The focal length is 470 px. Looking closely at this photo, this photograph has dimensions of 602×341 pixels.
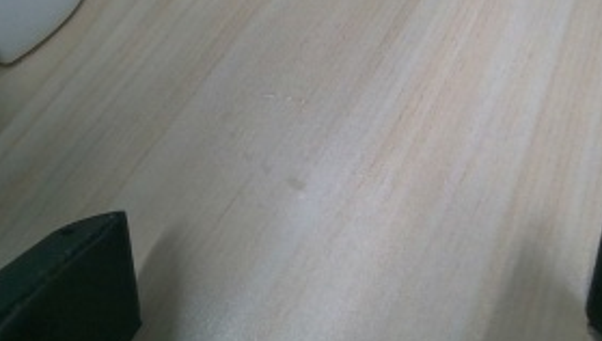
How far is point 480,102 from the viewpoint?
12.2 centimetres

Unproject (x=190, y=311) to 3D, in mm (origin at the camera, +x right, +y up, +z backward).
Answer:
(-23, -29, -96)

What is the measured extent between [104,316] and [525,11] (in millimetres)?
136

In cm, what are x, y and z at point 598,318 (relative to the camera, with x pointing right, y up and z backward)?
(5.9, -2.9, -8.9)

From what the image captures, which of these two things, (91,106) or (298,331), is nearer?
(298,331)

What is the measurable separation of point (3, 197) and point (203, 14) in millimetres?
72

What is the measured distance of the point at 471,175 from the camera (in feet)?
0.36

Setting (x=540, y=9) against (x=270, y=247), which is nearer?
(x=270, y=247)

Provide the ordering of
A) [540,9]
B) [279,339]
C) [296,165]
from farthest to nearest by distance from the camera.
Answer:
[540,9] > [296,165] > [279,339]

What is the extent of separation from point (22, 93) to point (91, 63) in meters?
0.02

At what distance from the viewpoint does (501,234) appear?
103mm

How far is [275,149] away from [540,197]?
0.210 feet

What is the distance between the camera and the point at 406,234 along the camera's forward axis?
104 millimetres

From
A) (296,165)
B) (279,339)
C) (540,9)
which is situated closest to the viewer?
(279,339)

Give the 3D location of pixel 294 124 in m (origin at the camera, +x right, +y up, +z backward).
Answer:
(-0.002, 0.012, -0.120)

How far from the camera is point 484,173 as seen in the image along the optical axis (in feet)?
0.36

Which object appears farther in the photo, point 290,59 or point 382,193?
point 290,59

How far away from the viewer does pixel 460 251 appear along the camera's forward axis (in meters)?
0.10

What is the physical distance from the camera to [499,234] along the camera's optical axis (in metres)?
0.10

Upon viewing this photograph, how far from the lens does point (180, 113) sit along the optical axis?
0.400ft

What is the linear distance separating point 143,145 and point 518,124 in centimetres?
9.4

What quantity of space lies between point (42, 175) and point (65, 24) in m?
0.05

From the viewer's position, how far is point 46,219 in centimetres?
10.8
